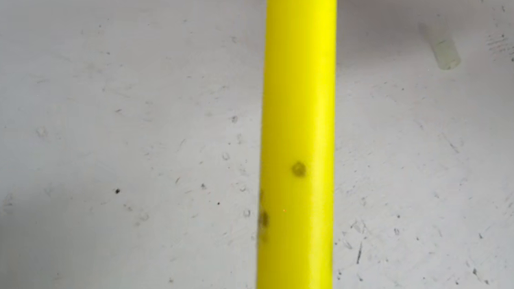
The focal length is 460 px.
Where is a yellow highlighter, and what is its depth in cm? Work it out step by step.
Location: (294, 235)
Opposite edges: (259, 183), (332, 186)
Apparent size = sqrt((332 - 259)**2 + (186 - 183)**2) = 73 px
Physical size ~ 1.4 cm
Distance = focal length * physical size / apparent size = 460 * 1.4 / 73 = 8.8 cm
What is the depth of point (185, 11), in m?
0.27
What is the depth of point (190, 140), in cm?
23.2
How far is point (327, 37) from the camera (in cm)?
9.5
